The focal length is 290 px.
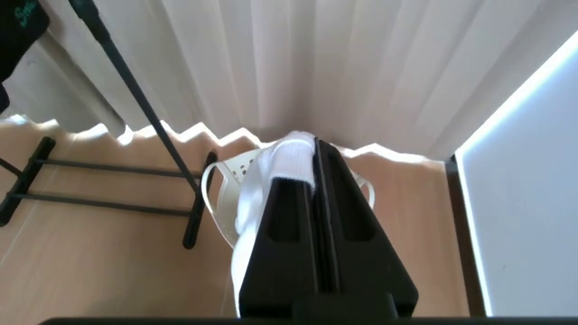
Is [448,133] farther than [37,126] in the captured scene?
No

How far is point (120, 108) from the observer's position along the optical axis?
1.171m

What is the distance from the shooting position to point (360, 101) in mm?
993

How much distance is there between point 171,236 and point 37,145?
0.813m

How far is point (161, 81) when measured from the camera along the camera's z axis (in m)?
1.045

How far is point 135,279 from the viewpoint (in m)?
1.024

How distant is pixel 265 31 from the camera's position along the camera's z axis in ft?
2.627

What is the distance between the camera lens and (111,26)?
2.752 feet

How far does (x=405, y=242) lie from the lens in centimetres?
107.3

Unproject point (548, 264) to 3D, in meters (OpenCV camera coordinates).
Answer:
(0.623, 0.243, 0.695)

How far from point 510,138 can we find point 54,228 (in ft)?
5.349

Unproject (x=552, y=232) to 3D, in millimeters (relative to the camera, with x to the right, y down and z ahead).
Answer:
(632, 166, 696)

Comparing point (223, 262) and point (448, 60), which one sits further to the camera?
point (223, 262)

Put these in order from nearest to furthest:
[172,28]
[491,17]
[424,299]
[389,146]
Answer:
[491,17] → [172,28] → [424,299] → [389,146]

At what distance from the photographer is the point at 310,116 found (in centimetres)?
109.7

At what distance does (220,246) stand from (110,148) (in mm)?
699

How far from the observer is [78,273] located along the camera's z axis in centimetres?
103.7

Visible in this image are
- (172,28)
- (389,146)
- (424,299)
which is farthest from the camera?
(389,146)

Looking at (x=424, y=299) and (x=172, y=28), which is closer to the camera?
(x=172, y=28)

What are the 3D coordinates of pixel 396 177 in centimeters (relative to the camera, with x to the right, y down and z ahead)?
(44.5, 5.8, 121.3)

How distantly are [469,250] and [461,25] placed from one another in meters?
0.732

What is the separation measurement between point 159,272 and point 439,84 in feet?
3.662

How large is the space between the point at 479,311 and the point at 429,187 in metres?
0.458
